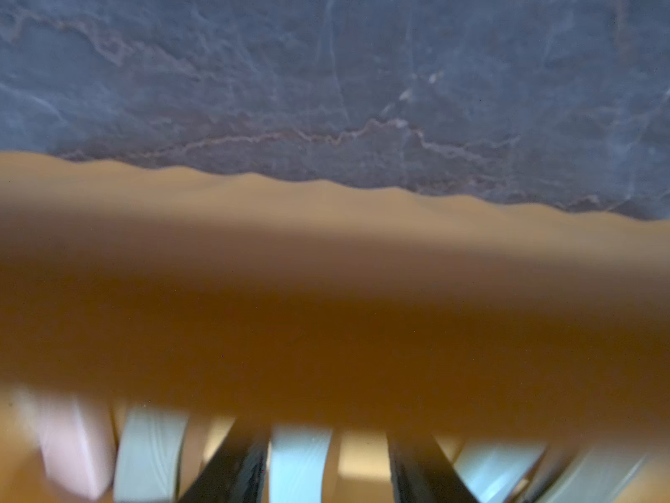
Question: Give me the depth of the point at column 301, row 115.
(1) 6.8 cm
(2) 10.1 cm
Answer: 1

Question: whether the point at column 219, row 455 is farther from the viewer than the point at column 93, row 421
(1) Yes
(2) No
Answer: 2

Question: Which would the camera see as farther away: the point at column 279, row 475 or the point at column 10, row 117?
(1) the point at column 279, row 475
(2) the point at column 10, row 117
Answer: 1

